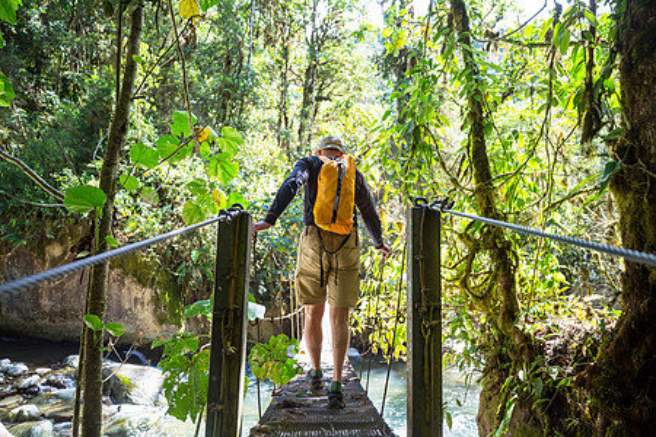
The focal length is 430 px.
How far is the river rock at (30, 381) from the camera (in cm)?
485.2
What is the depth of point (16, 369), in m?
5.172
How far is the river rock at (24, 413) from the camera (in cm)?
403.9
